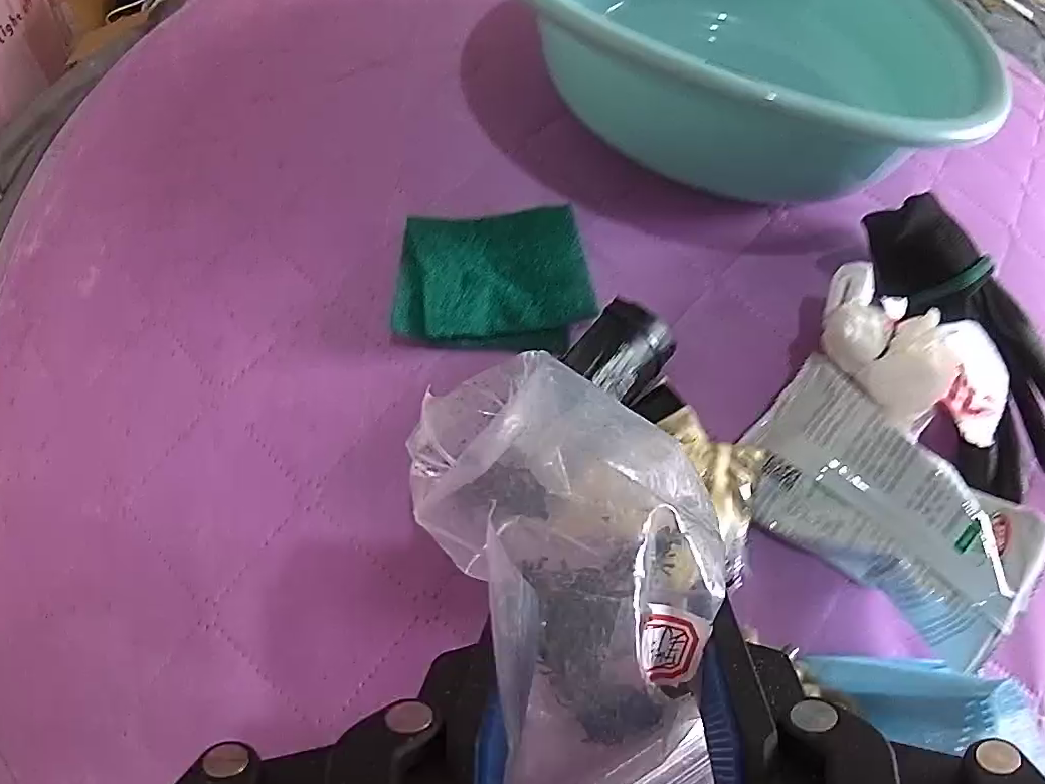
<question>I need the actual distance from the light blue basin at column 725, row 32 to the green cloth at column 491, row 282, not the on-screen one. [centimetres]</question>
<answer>~26.1cm</answer>
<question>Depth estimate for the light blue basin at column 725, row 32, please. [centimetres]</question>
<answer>~33.9cm</answer>
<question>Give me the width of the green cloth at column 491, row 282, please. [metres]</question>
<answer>~0.077m</answer>
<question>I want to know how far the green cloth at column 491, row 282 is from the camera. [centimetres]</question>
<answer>~24.0cm</answer>
